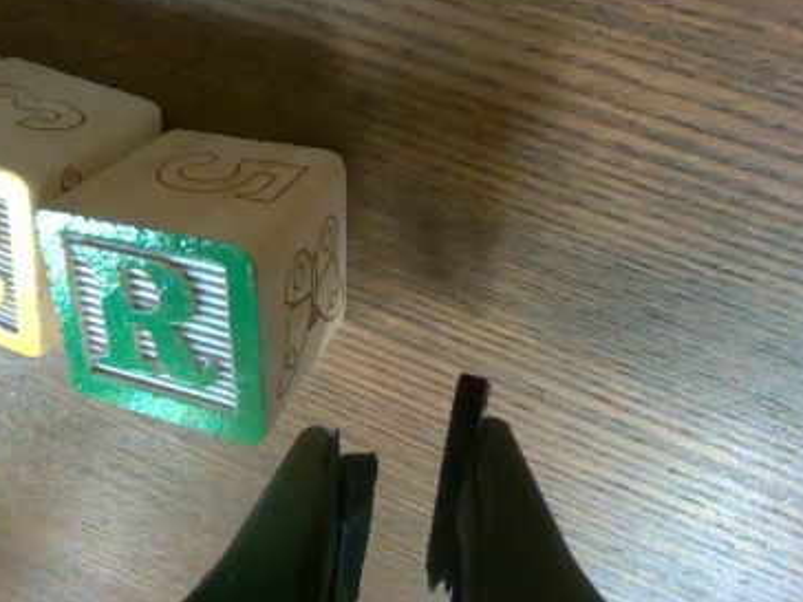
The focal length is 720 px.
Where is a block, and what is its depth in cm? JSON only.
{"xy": [195, 239], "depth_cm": 8.1}
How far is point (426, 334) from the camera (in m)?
0.11
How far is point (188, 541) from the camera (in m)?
0.16
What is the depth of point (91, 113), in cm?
10.3
